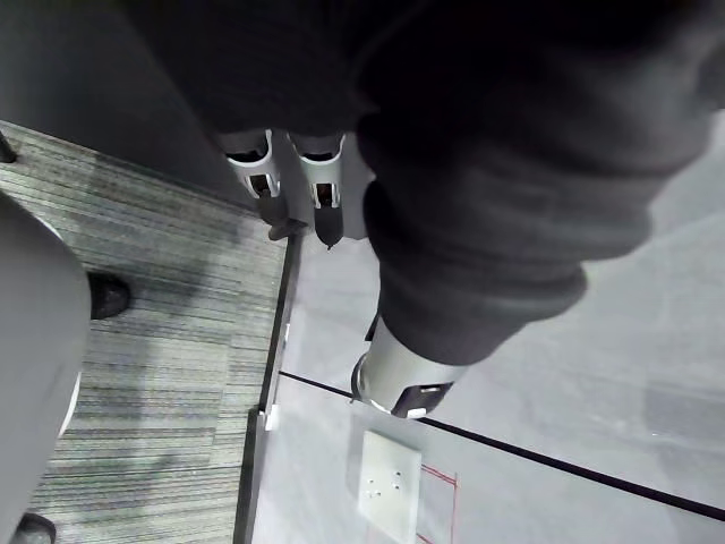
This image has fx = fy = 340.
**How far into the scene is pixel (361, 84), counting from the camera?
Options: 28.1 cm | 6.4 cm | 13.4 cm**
6.4 cm

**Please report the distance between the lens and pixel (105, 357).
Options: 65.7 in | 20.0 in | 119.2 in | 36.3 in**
20.0 in

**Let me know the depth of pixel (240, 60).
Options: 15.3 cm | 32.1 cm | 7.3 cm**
7.3 cm

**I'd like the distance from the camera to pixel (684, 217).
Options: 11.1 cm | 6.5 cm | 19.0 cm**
19.0 cm

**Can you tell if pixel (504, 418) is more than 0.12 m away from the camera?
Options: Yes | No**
Yes

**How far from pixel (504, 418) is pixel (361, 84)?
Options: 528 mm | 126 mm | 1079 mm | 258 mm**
258 mm

